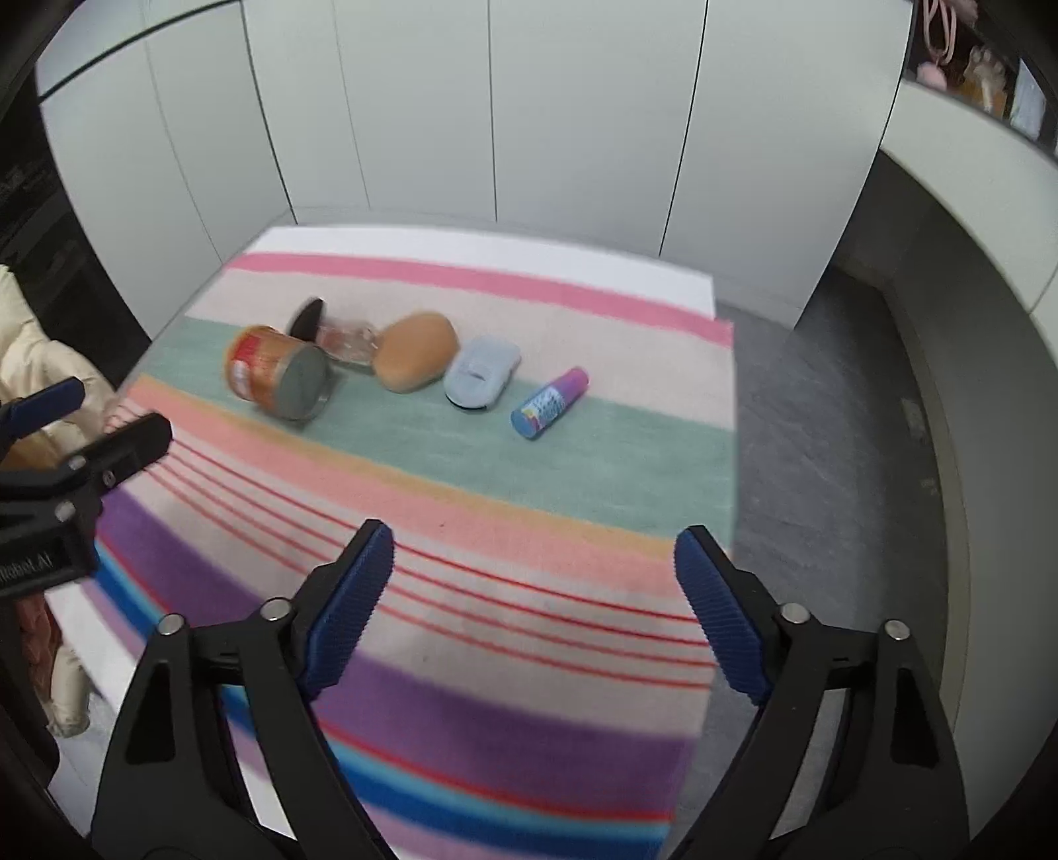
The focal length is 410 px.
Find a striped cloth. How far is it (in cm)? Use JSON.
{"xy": [520, 700], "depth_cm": 16.5}
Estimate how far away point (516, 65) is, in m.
0.677
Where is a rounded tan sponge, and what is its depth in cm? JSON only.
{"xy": [420, 344], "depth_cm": 27.1}
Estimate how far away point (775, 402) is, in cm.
83.8
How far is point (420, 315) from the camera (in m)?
0.287
